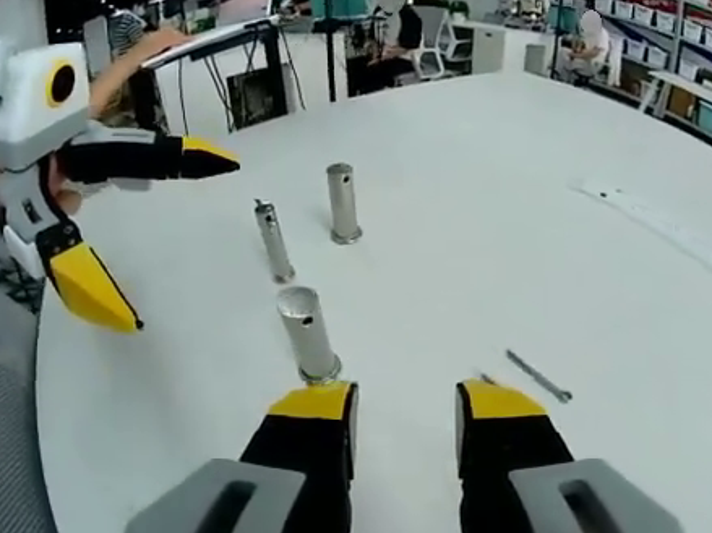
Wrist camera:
What's the range from the camera to the point at <326, 225> in centimeters? Format: JSON
Answer:
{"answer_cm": 30.4}
At what distance from the camera does the point at <291, 232> appear in centimeters? Format: JSON
Answer:
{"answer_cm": 30.0}
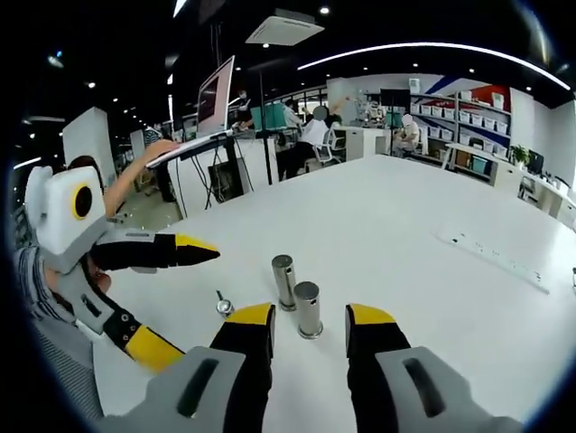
What's the range from the camera to the point at <276, 211> in centimeters? Format: JSON
Answer:
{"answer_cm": 40.3}
At what distance from the camera does the point at <203, 258> appear in centimeters? Format: JSON
Answer:
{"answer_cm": 17.6}
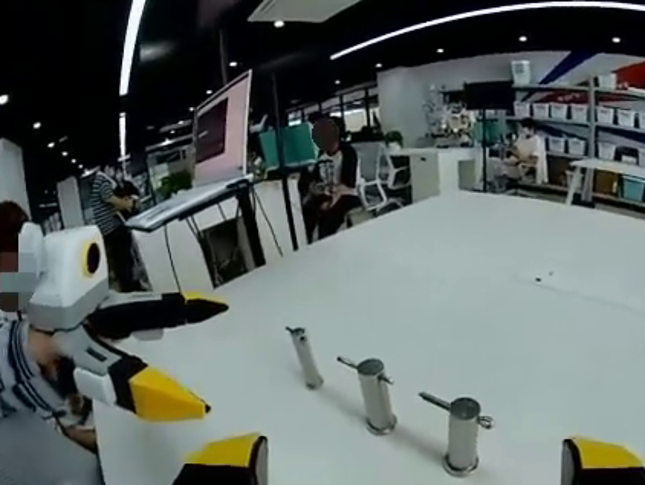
What's the range from the camera to the point at <286, 227> in centimeters? Format: JSON
Answer:
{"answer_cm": 220.0}
At what distance from the camera does the point at <259, 97> appear in centimeters? Format: JSON
Answer:
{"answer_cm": 186.8}
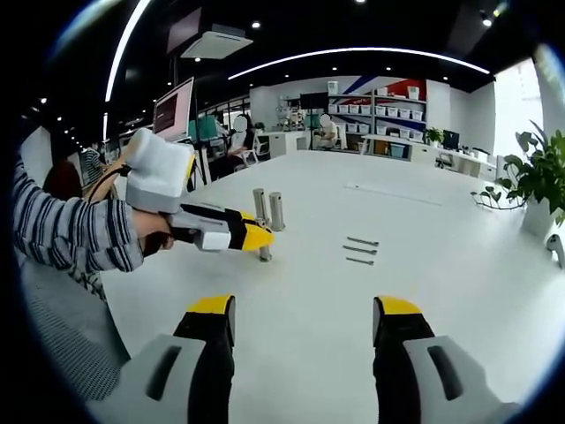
What's the range from the camera to the point at <229, 185> in centimeters? Format: JSON
Answer:
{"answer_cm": 56.9}
At what distance from the camera does the point at <402, 135> appear in centimeters? Format: JSON
Answer:
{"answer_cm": 412.9}
